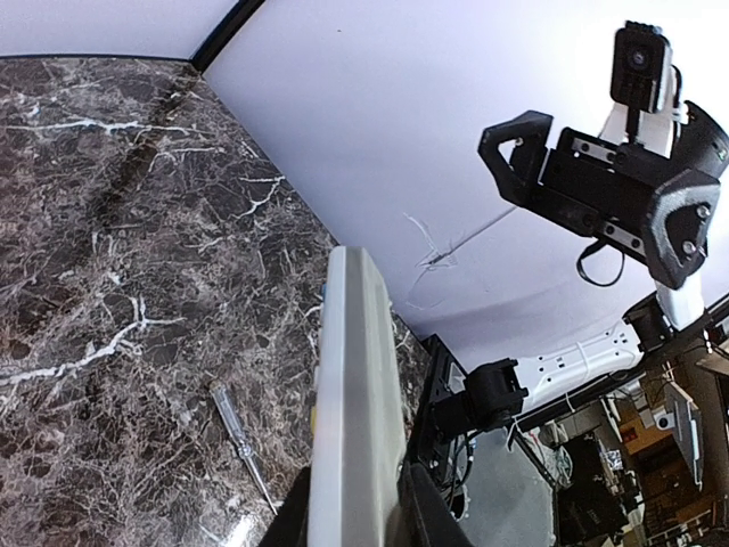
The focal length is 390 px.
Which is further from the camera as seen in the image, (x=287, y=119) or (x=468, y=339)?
(x=468, y=339)

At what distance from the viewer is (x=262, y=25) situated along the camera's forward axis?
0.623 m

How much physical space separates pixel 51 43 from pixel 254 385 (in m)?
0.523

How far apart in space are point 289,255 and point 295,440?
256mm

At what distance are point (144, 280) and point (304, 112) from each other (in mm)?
464

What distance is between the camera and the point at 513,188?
0.759 ft

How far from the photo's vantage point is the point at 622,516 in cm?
250.8

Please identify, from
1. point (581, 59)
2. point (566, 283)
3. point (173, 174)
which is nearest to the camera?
point (173, 174)

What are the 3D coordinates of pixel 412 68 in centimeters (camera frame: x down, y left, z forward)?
(-34.3, -9.6, 58.6)

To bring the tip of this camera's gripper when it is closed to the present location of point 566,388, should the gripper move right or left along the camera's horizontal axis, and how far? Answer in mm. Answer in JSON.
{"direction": "right", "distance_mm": 290}

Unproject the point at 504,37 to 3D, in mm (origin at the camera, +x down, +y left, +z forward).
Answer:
(-385, -241, 521)

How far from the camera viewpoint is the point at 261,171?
595 mm

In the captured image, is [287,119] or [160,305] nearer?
[160,305]

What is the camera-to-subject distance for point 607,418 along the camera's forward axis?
3311 millimetres

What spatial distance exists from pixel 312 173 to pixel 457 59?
0.330m

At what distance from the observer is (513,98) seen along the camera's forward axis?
55.7 centimetres

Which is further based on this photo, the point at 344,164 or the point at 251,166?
the point at 344,164

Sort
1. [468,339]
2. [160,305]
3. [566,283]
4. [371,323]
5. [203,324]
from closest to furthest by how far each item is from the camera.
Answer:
[371,323]
[160,305]
[203,324]
[566,283]
[468,339]

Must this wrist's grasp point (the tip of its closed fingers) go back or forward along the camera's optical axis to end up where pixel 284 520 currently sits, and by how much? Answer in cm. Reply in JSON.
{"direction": "back", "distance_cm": 2.6}

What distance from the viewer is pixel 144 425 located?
256mm

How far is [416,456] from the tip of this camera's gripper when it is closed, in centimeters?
43.8

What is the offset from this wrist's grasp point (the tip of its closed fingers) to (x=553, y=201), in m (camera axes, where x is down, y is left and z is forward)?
(-0.103, -0.129, 0.142)

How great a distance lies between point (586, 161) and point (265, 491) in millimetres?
363

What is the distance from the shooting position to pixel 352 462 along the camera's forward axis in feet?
0.239

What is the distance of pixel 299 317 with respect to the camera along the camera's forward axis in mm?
477

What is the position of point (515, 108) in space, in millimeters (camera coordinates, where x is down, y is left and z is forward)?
(-270, -261, 561)

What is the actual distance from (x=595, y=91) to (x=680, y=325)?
1.267 feet
